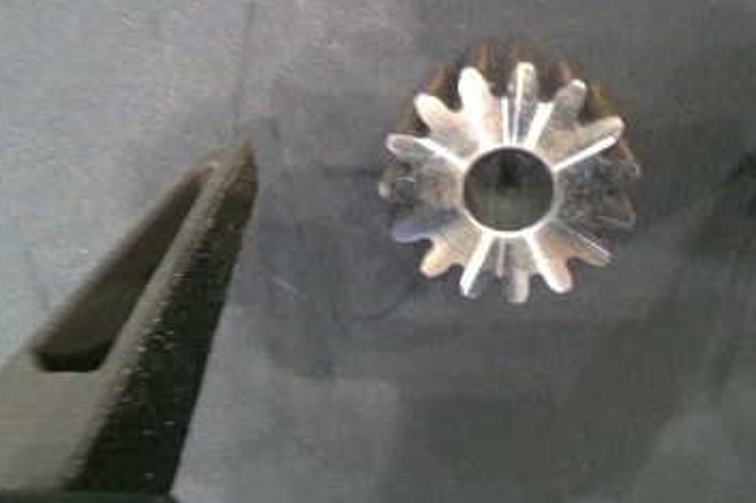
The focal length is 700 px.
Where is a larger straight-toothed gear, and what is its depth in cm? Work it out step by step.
Position in the image: (521, 127)
Opposite edges: (422, 269), (594, 96)
Size in pixels = √((594 - 422)² + (269 - 96)²) = 244 px
True size ≈ 4.1 cm
Distance = focal length × true size / size in pixels = 700 × 4.1 / 244 = 11.8 cm
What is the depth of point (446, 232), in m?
0.11
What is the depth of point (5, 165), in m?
0.14
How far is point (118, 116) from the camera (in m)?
0.14
